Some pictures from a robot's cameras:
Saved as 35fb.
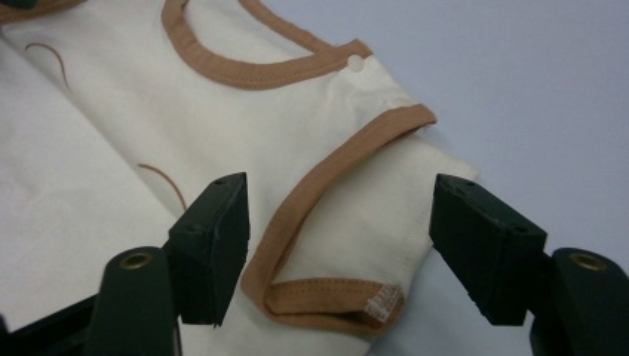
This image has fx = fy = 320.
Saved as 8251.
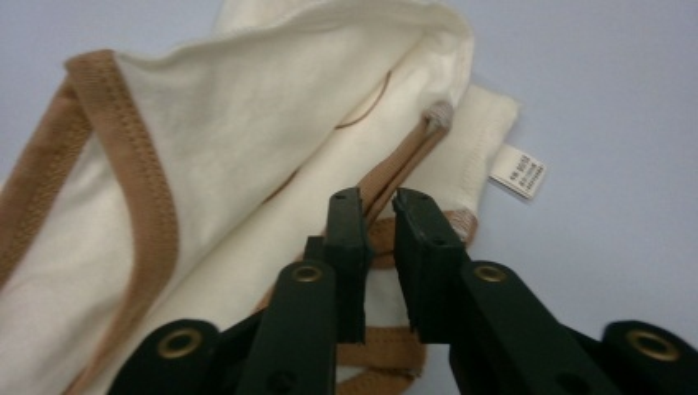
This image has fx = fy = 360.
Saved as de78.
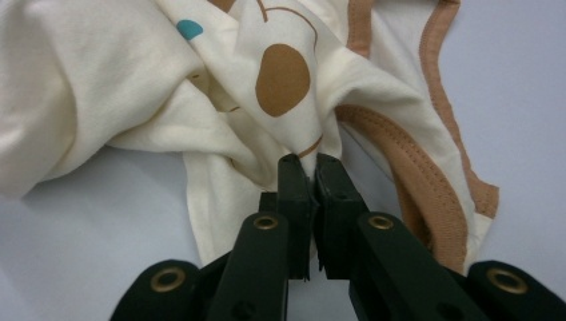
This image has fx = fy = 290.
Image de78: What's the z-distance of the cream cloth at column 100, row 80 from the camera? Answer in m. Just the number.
0.098
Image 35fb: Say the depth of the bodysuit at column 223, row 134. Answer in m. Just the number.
0.154
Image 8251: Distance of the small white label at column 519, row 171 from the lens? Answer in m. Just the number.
0.147
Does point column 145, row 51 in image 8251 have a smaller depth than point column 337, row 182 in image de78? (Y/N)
N
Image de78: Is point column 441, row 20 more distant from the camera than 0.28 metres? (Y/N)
N
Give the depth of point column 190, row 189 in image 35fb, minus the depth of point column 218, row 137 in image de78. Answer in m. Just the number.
0.030
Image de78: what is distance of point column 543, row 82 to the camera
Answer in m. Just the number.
0.176
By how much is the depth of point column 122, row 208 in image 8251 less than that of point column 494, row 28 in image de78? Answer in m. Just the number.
0.092
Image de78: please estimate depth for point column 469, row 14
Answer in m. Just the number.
0.194
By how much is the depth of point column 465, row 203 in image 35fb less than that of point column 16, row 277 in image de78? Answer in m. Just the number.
0.053
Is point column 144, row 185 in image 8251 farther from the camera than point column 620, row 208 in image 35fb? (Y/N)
N
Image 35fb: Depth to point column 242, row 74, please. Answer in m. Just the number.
0.169
